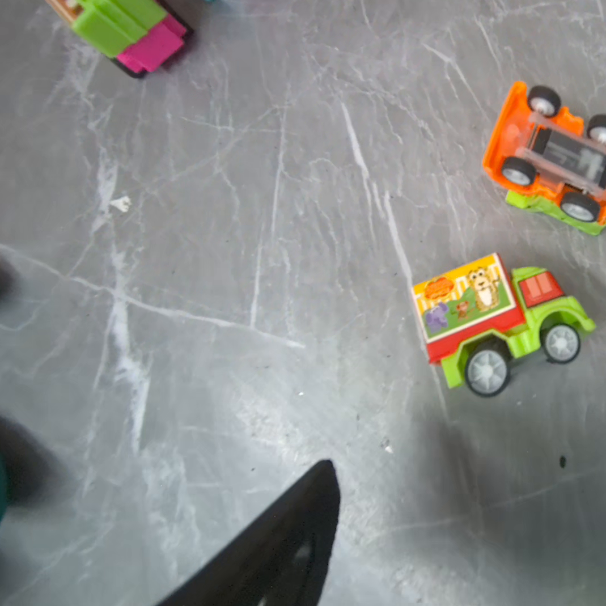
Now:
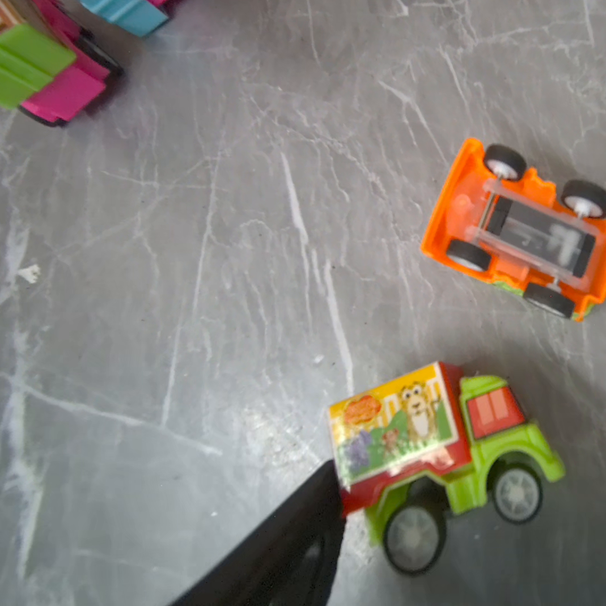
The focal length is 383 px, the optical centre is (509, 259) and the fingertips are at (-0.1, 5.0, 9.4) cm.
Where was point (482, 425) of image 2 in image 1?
[532, 298]
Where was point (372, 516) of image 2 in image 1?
[452, 362]
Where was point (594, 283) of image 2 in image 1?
out of view
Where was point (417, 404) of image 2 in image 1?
[482, 283]
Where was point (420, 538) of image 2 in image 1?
[492, 372]
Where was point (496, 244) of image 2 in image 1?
[539, 162]
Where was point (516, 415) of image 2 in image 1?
[557, 290]
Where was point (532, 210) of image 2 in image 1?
[566, 137]
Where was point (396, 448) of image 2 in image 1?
[468, 314]
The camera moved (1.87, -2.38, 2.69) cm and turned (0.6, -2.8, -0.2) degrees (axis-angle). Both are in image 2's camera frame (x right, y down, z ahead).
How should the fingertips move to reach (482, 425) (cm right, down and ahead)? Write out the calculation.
Match in image 1: (532, 298)
Lens distortion: small
Without the rotation = (532, 298) rotated by (-0.6, 2.8, 0.2) degrees = (551, 302)
Shift in y = 302 - 425 = -123 px
Pixels from centre = 302 - 259 = 43 px
Depth = (focal length * move down - pixels from centre * move ahead) / shift = (383 * (-2.38) - 43 * 2.69) / (-123) = (-911.54 - 115.67) / (-123) = -1027.21 / (-123) = 8.4 cm
Right of the camera: about -0.6 cm
Down from the camera: about 3.4 cm
Offset = (right, down, depth) - fingertips = (-0.6, 3.4, 8.4) - (-0.1, 5.0, 9.4) = (-0.5, -1.6, -1.0) cm
Would the fingertips close on that exact spot? no
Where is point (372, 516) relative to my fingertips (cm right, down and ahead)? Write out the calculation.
Match in image 1: (452, 362)
Lens distortion: small
Without the rotation = (452, 362) rotated by (-0.6, 2.8, 0.2) degrees = (471, 366)
Shift in y = 366 - 516 = -150 px
Pixels from centre = 366 - 259 = 107 px
Depth = (focal length * move down - pixels from centre * move ahead) / shift = (383 * (-2.38) - 107 * 2.69) / (-150) = (-911.54 - 287.83) / (-150) = -1199.37 / (-150) = 8.0 cm
Right of the camera: about -2.9 cm
Down from the camera: about 5.0 cm
Offset = (right, down, depth) - fingertips = (-2.9, 5.0, 8.0) - (-0.1, 5.0, 9.4) = (-2.8, 0.0, -1.4) cm
Would the fingertips close on that exact spot? maybe
